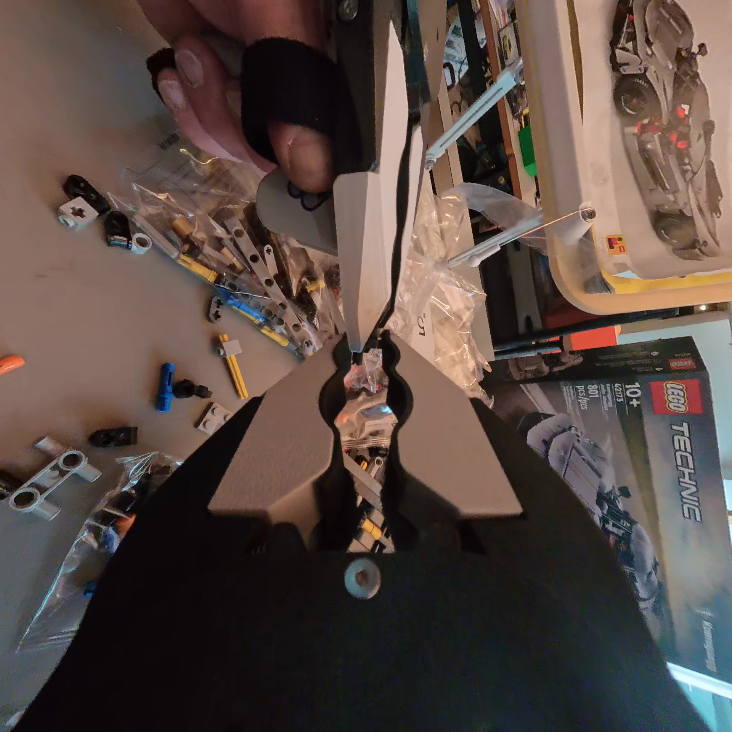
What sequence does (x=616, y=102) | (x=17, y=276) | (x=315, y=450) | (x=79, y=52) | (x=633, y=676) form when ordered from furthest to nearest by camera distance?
1. (x=616, y=102)
2. (x=79, y=52)
3. (x=17, y=276)
4. (x=315, y=450)
5. (x=633, y=676)

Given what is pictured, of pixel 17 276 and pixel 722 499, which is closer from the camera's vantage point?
pixel 17 276

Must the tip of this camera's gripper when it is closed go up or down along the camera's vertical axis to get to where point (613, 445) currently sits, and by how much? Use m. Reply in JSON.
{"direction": "down", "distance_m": 0.116}

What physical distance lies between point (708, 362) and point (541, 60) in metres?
5.907

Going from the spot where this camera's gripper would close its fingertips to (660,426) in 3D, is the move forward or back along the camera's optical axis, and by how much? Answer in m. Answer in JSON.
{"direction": "forward", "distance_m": 0.209}

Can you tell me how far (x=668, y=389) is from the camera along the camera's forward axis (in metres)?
0.352

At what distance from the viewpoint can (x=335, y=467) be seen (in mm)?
73

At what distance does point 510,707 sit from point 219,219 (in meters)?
0.221

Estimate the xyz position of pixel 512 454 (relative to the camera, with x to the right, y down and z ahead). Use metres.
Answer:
(0.036, 0.022, 0.076)

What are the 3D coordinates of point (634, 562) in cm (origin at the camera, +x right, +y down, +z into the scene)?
(34.9, 25.6, 39.9)

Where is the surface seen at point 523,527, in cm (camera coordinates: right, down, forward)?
(3.1, 3.2, 6.1)

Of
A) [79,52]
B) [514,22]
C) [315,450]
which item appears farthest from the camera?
[514,22]

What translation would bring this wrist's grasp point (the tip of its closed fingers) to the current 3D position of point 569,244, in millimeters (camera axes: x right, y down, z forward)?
(172, -88, 108)

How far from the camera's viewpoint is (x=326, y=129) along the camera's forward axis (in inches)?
3.89

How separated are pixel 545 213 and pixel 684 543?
1.388ft

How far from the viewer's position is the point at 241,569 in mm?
50

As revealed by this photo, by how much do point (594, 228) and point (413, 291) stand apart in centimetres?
15.2

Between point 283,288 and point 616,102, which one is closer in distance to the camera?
point 283,288

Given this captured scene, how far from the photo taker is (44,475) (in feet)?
0.373

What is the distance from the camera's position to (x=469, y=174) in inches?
74.27

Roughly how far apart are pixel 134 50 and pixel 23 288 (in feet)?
0.462

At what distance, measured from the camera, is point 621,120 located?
0.250m

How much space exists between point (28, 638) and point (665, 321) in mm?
6331

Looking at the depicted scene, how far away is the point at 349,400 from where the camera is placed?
24.5 cm

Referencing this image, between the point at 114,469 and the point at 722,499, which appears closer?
the point at 114,469

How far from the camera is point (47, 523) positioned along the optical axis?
117mm

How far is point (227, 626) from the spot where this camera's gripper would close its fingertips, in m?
0.122
